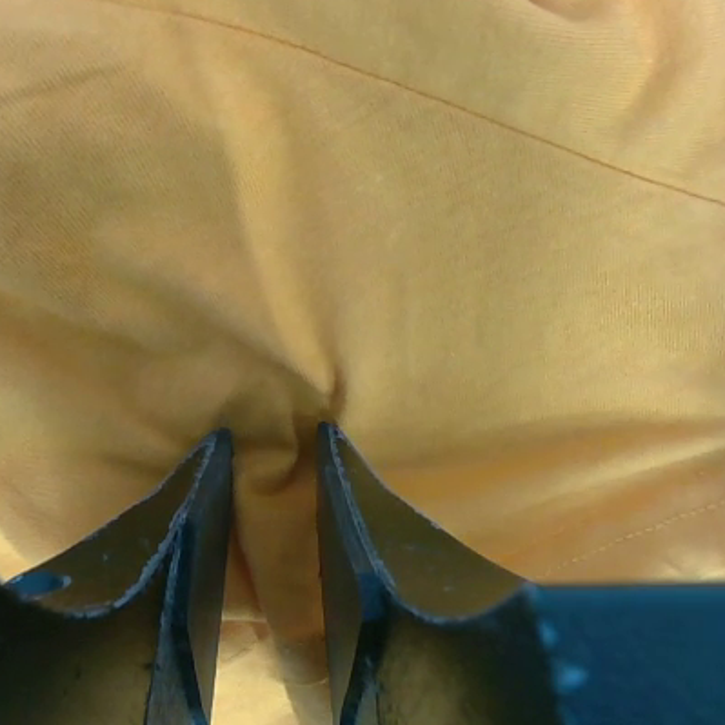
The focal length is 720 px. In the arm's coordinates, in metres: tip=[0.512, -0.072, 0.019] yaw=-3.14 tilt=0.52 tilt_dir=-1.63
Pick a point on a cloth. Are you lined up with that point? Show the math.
Cloth: at (68, 195)
Spot straight below the gripper: (269, 442)
Offset right in the picture ≈ -0.034 m
Offset up in the picture ≈ 0.053 m
Picture right, in the arm's axes = (cos(yaw), sin(yaw)) = (cos(-3.14), sin(-3.14)) = (-1.000, -0.002)
Picture up, in the arm's axes = (-sin(yaw), cos(yaw)) = (0.002, -1.000)
Move = offset right × picture right + offset up × picture up = -0.034 × (-1.000, -0.002) + 0.053 × (0.002, -1.000) = (0.034, -0.053) m
Target = tip + move = (0.512, -0.072) + (0.034, -0.053) = (0.546, -0.125) m
Distance to move = √(0.034² + (-0.053)²) = 0.063 m
Lined up (within 0.02 m)? 0.063 ≥ 0.02, so no
